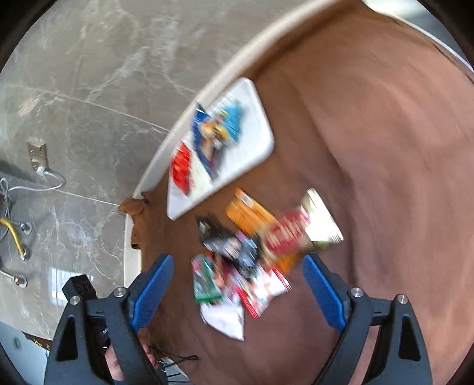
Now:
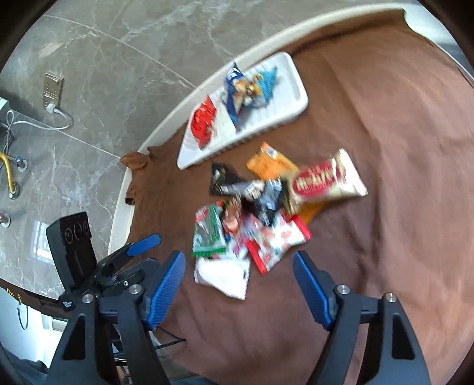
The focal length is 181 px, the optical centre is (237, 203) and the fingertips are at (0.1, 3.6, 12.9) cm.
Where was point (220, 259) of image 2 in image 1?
[220, 304]
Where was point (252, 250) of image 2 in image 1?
[243, 297]
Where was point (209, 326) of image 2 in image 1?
[220, 359]
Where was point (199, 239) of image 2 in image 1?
[199, 287]
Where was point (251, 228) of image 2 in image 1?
[238, 278]
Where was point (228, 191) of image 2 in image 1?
[211, 249]
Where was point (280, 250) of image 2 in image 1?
[265, 300]
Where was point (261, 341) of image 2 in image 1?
[263, 369]
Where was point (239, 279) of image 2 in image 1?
[236, 323]
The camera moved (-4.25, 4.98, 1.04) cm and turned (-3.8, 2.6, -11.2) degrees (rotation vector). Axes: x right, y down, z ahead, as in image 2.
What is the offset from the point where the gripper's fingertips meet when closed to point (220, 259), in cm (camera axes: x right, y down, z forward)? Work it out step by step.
In image 1: (220, 304)
Lens distortion: too large to triangulate
Depth by eye ~ 23.1 cm
Right of the camera ~ -2.2 cm
Down from the camera ~ 7.3 cm
From the fingertips = (right, down, depth) - fingertips = (-2.2, 7.3, 23.1) - (0.1, 3.6, 12.9) = (-2.3, 3.7, 10.2) cm
Is that point where the fingertips would close? no
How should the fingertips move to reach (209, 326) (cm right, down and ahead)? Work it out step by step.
In image 1: (220, 359)
Lens distortion: too large to triangulate
Depth by eye ~ 22.0 cm
Right of the camera ~ -4.2 cm
Down from the camera ~ 18.0 cm
From the fingertips = (right, down, depth) - fingertips = (-4.2, 18.0, 22.0) - (0.1, 3.6, 12.9) = (-4.3, 14.4, 9.1) cm
Is that point where the fingertips would close? no
